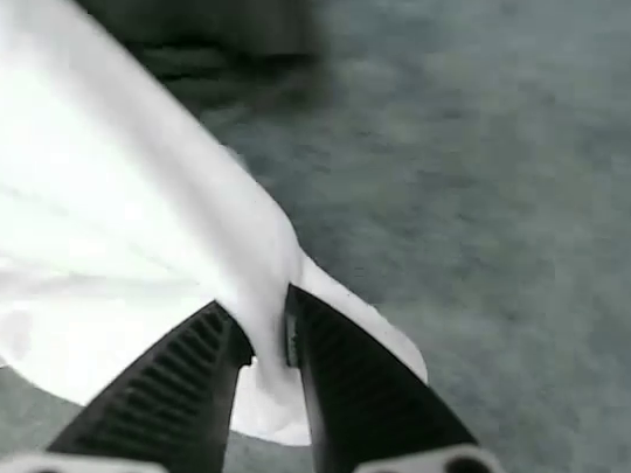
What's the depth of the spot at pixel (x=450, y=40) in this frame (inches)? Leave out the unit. 7.2
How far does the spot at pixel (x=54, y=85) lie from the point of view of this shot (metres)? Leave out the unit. 0.122
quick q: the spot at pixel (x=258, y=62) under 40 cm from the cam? yes
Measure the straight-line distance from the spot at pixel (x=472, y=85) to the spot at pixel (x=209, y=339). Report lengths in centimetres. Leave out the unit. 13.3
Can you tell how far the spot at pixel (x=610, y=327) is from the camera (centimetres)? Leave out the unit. 23.0
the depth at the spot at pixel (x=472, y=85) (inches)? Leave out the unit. 7.5
